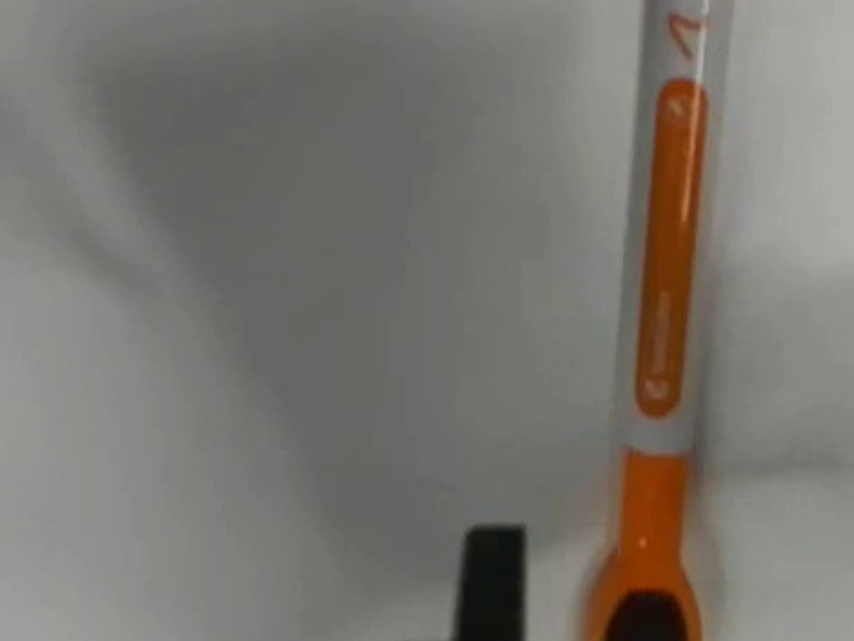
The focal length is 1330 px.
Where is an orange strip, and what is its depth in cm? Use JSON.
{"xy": [664, 315], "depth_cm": 19.6}
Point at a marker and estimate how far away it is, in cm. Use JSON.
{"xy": [669, 231], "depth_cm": 19.2}
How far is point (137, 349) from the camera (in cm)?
20.2
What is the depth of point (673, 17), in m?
0.185
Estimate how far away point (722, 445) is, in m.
0.213
